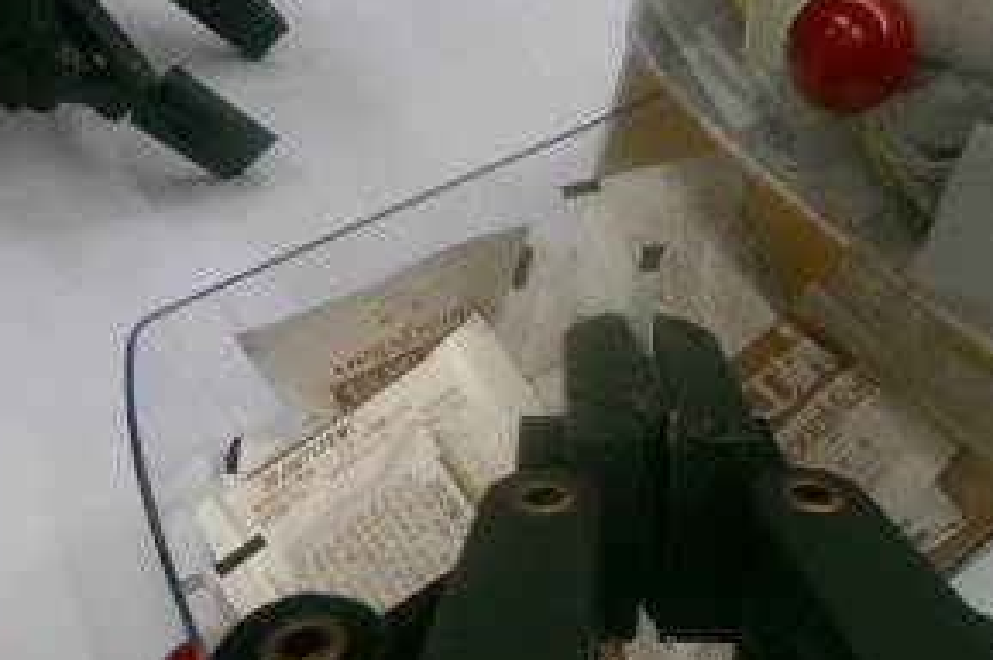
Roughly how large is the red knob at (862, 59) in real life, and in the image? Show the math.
True span ≈ 1.7 cm
Opposite edges: (806, 4), (894, 91)
Span in the image = √((894 − 806)² + (91 − 4)²) = 124 px
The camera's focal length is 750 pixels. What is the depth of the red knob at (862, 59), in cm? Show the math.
Distance from the camera = focal length × true span / span in the image = 750 × 1.7 / 124 = 10.3 cm
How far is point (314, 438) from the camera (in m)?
0.147
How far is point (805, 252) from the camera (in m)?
0.182
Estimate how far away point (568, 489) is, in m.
0.072
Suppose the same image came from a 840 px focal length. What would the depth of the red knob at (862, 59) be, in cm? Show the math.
Distance from the camera = focal length × true span / span in the image = 840 × 1.7 / 124 = 11.5 cm
